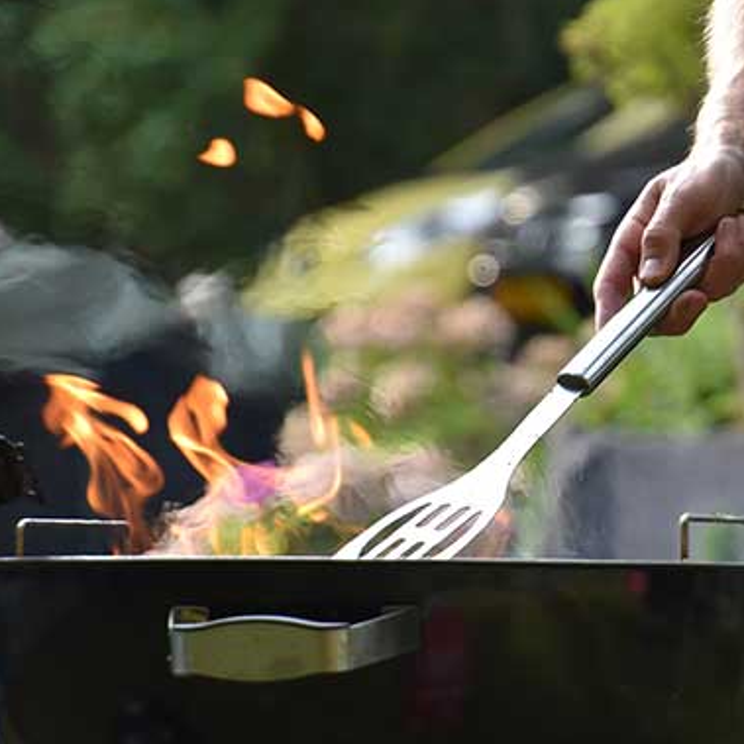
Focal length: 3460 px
The distance between the lens and the slotted spatula is 2.3 m.
